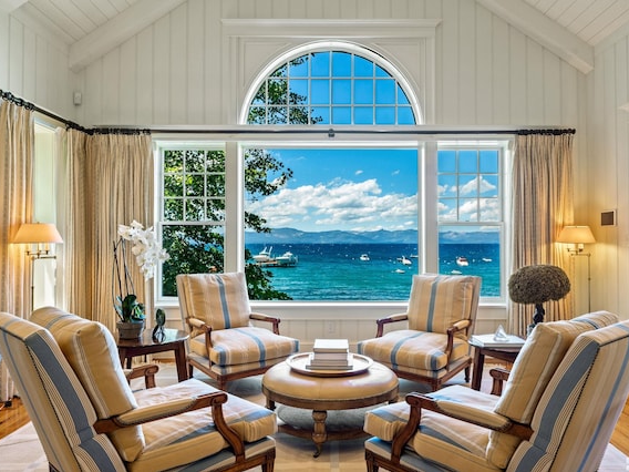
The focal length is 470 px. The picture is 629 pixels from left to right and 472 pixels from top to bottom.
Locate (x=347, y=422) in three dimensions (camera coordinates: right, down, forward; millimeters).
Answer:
(223, 1271, 3171)

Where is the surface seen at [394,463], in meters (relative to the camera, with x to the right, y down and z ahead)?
(0.37, 1.04, 2.12)

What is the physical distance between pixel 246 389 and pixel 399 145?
9.75 ft

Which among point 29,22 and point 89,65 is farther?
point 89,65

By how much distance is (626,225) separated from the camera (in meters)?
4.27

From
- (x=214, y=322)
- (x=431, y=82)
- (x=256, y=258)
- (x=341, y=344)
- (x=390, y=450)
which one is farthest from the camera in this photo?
(x=256, y=258)

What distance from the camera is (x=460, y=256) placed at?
20.1 feet

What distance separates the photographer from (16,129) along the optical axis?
3.83 meters

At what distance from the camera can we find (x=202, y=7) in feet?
16.4

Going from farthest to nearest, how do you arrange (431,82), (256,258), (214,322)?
(256,258) > (431,82) > (214,322)

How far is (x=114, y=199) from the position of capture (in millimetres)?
4879

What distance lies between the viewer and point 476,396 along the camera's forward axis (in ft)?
7.63

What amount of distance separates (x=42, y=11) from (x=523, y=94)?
4761 millimetres

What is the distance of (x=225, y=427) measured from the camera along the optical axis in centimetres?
212

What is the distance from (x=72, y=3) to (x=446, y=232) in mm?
4630

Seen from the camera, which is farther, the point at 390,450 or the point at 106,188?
the point at 106,188

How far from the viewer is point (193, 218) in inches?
208

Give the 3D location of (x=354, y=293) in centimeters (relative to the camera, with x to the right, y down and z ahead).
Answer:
(86, 121, 987)

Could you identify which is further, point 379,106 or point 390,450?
point 379,106

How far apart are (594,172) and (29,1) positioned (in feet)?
18.5

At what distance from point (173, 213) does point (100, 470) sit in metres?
3.76

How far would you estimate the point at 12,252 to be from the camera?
3.80 metres

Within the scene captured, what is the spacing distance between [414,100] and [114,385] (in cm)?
424
